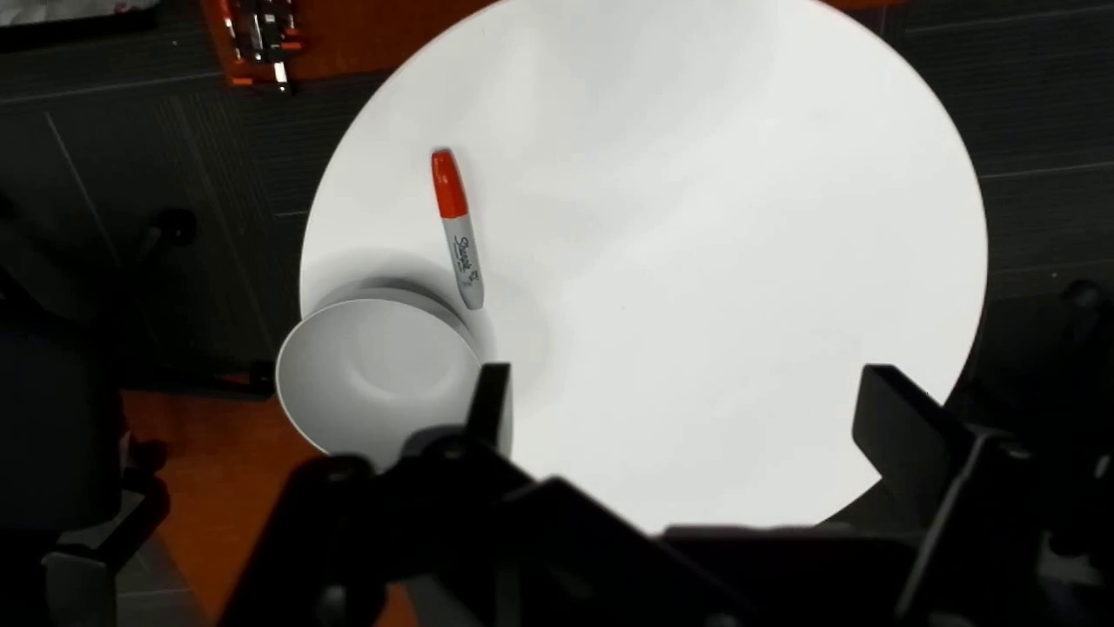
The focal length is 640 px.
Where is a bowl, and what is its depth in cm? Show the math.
Position in the image: (375, 357)
Edges: (334, 303), (412, 433)
Span in pixels = √((412 - 334)² + (433 - 303)²) = 152 px
Real span ≈ 14.0 cm
Distance from the camera = focal length × real span / span in pixels = 640 × 14.0 / 152 = 58.9 cm
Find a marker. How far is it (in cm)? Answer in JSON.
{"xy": [459, 227], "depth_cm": 51.8}
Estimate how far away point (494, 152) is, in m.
0.500
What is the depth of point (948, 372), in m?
0.609
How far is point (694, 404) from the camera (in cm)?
62.3
